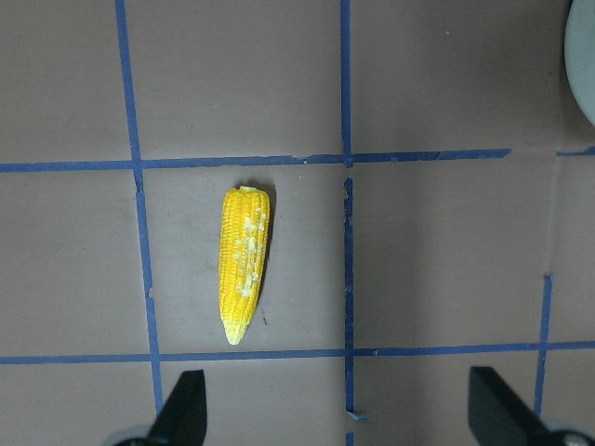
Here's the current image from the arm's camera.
From the wrist camera view, how far is the corn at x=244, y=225 from the fingertips? A rough figure will do. 12 inches
